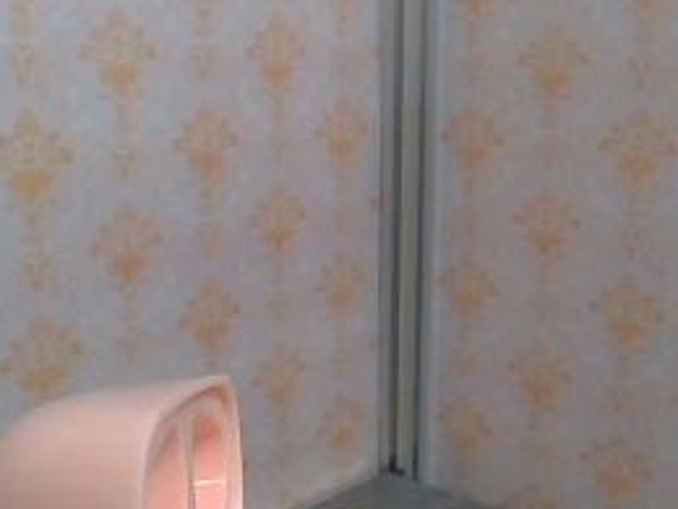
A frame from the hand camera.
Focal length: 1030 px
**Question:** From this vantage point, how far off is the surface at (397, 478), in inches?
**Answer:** The camera is 33.3in from the surface at (397, 478).

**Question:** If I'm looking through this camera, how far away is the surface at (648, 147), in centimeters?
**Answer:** Depth: 74.3cm.

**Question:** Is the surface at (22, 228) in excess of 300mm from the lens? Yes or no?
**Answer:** Yes.

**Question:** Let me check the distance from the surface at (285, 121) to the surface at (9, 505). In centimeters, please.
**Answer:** I get 72.4cm.

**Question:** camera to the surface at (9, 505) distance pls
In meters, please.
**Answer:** I'd say 0.065m.

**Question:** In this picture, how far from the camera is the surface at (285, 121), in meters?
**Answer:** About 0.779m from the camera.

